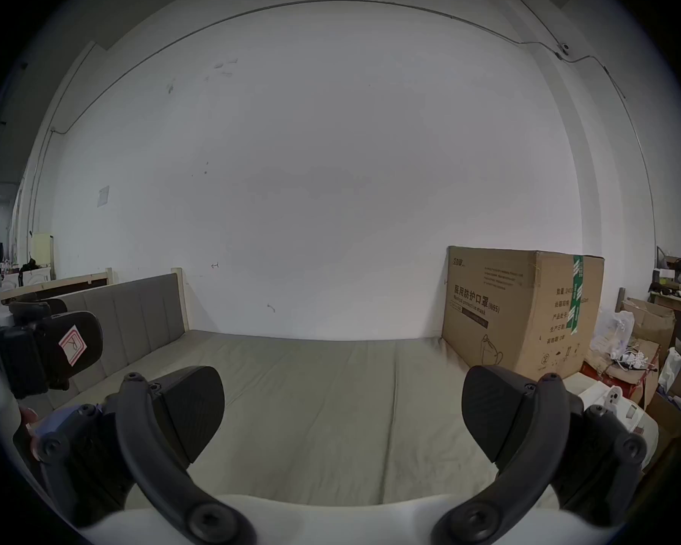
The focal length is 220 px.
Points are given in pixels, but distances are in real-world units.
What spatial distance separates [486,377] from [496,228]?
4.210 feet

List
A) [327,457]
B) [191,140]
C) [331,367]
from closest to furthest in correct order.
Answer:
[327,457]
[331,367]
[191,140]

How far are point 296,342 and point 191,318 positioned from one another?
71.8 cm

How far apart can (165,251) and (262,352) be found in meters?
0.913

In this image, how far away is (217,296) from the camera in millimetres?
1099

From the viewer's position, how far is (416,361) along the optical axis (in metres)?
0.852

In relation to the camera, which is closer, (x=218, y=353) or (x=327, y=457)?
(x=327, y=457)

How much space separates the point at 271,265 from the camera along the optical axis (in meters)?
1.068

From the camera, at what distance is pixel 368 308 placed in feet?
3.555

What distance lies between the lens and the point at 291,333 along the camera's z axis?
3.647 ft

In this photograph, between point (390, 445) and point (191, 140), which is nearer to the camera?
point (390, 445)

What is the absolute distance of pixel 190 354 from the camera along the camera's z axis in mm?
807

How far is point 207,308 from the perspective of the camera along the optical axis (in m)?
1.110

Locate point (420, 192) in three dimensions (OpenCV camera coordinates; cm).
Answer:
(40.5, -40.6, 99.8)

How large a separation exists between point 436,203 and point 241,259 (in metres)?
1.064

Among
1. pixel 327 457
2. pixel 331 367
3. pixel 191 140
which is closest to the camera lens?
pixel 327 457

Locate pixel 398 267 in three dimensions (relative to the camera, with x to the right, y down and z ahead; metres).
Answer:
(0.292, -0.025, 1.053)

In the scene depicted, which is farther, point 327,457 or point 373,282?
point 373,282

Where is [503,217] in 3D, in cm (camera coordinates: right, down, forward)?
(95.0, -31.7, 99.4)

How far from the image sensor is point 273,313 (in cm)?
110.0

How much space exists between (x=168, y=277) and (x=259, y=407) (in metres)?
0.910

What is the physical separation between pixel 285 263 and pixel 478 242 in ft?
3.434

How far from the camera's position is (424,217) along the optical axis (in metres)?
1.016
